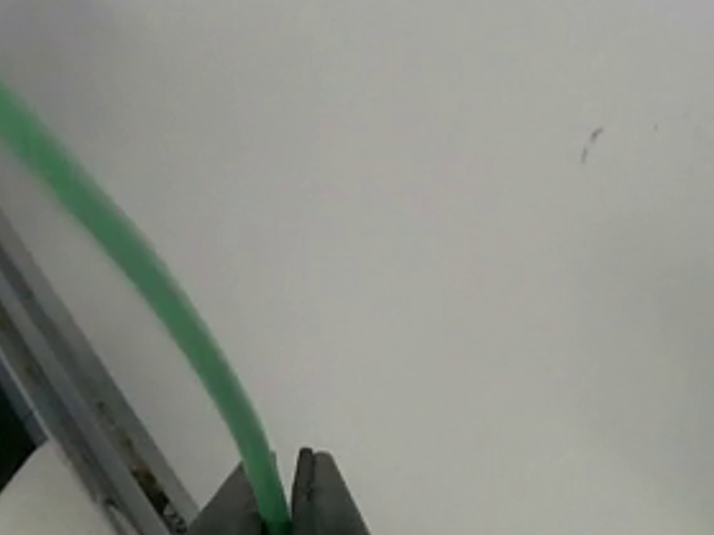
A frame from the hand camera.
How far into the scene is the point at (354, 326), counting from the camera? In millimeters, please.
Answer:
Around 352 millimeters.
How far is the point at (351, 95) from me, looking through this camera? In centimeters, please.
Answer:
Close to 39.1 centimeters.
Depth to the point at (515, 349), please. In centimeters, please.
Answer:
Approximately 31.4 centimeters.
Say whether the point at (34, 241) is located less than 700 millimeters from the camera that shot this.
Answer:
Yep
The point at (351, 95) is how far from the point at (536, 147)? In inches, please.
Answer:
Somewhere around 3.4 inches.
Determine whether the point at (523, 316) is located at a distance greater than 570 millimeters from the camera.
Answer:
Nope
